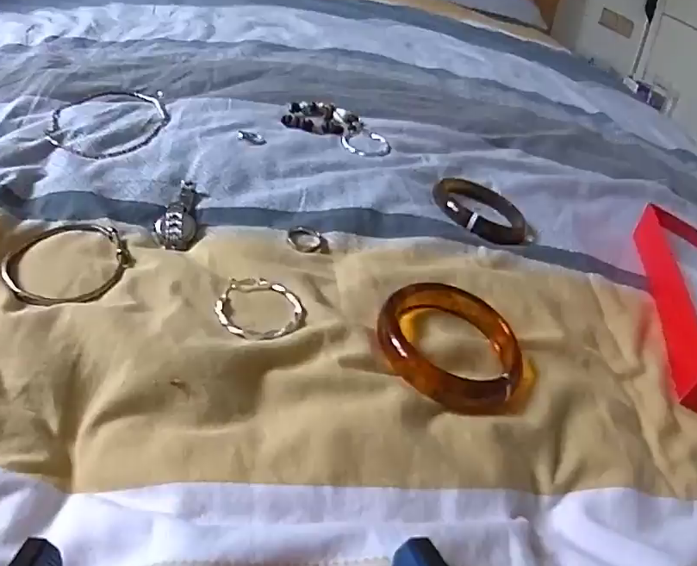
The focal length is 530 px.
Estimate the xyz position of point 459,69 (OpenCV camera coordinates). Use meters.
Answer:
(0.179, -0.327, 0.751)

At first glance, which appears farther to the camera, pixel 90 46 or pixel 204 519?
pixel 90 46

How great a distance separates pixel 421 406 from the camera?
8.49 inches

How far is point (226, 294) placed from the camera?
24.9 centimetres

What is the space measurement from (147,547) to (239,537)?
3.0 cm

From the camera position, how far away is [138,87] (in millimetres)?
464

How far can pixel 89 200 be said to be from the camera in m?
0.296

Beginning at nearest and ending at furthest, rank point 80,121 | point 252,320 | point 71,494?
1. point 71,494
2. point 252,320
3. point 80,121

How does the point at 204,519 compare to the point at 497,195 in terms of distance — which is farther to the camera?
the point at 497,195

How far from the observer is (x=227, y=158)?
36.4 centimetres

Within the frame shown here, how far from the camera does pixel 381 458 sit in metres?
0.192

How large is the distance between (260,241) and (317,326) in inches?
3.02

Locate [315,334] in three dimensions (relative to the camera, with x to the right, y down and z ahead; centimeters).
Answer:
(-1.5, 2.3, 23.5)

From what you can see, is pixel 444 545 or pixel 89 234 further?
pixel 89 234

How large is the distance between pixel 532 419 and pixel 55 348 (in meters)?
0.215

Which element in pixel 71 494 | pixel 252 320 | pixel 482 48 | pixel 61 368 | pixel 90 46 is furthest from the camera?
pixel 482 48

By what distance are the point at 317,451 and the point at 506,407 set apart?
95 millimetres

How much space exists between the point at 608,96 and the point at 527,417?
1.005 m

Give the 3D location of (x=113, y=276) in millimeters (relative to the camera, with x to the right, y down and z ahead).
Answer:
(-117, -6, 249)

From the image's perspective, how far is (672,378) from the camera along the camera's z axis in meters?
0.303

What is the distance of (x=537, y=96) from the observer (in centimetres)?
73.0

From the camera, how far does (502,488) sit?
0.200 m

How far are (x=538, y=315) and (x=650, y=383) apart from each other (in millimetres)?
87
